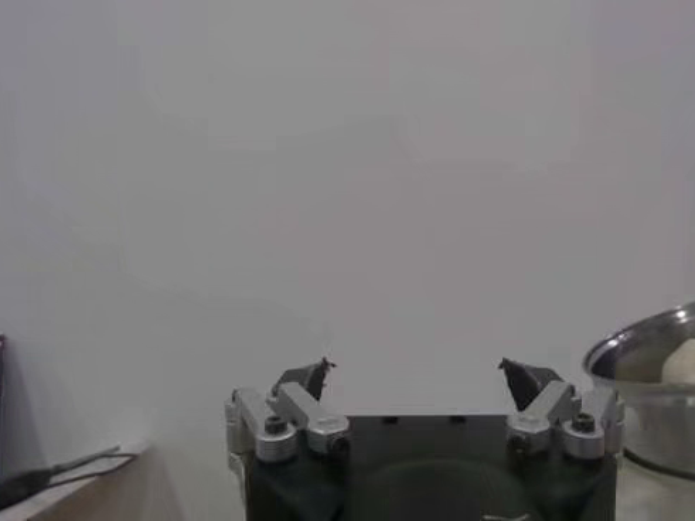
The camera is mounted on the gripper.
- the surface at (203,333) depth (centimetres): 75.7
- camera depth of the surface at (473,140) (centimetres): 69.0
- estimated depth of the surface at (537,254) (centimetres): 68.1
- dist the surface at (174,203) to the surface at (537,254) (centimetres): 56.9
